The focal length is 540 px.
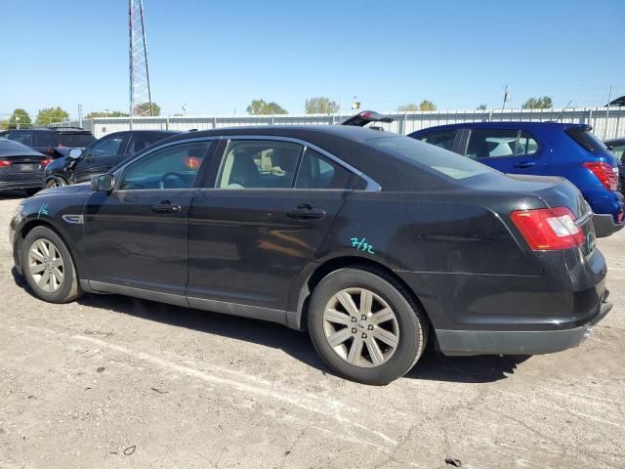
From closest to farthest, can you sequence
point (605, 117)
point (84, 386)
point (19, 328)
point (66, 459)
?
point (66, 459) < point (84, 386) < point (19, 328) < point (605, 117)

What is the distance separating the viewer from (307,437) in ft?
9.52

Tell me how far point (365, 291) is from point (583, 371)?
1637 mm

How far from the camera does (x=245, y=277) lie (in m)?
3.85

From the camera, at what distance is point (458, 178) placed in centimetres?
340

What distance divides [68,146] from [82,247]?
1307 centimetres

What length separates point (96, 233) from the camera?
461 cm

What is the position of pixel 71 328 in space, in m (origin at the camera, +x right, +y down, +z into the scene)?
(-2.01, 0.79, 4.49)

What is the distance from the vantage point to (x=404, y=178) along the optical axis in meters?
3.36

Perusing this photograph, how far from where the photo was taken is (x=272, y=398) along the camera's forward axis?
3.32 meters

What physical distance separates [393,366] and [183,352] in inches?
63.6

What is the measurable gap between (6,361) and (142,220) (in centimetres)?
139

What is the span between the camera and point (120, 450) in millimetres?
2791

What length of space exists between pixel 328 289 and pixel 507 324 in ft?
3.60

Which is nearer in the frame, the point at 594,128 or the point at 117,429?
the point at 117,429

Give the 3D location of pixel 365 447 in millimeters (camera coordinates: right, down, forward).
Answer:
(276, 1108, 2797)

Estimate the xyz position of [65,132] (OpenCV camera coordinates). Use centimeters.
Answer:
(-753, -312, 1645)

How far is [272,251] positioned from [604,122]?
15920mm

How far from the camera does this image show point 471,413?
123 inches

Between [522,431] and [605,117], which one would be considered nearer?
[522,431]

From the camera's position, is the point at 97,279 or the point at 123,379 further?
the point at 97,279

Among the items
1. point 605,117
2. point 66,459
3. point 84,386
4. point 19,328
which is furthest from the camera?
point 605,117

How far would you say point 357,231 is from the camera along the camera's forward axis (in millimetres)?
3346
